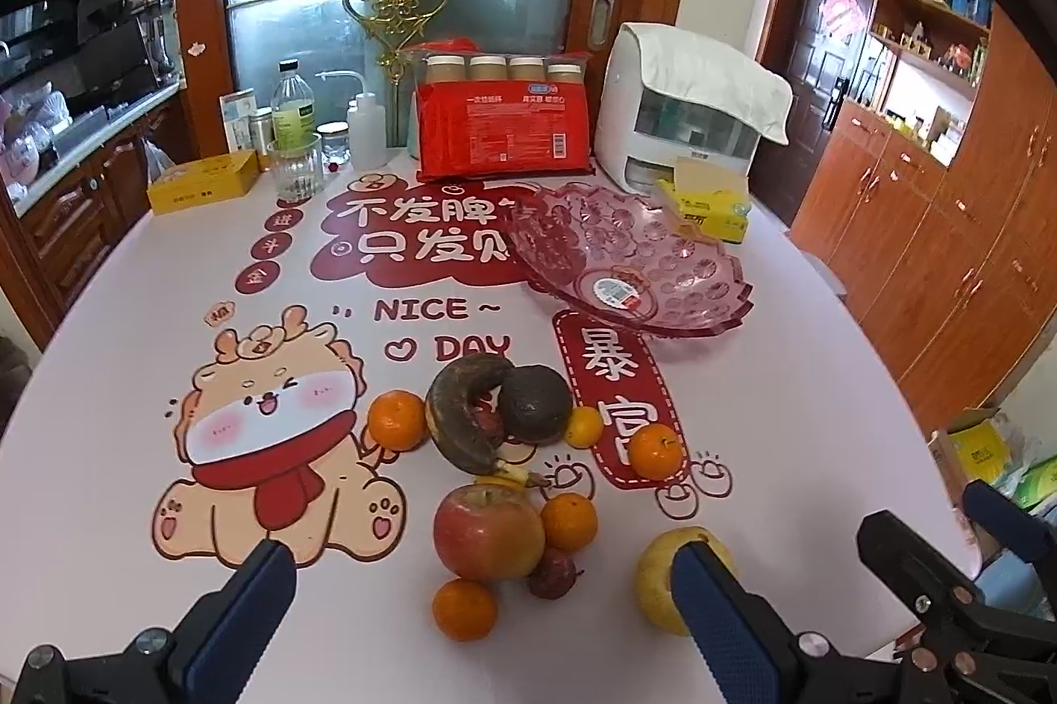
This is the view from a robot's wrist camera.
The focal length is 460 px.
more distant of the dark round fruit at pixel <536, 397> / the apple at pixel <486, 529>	the dark round fruit
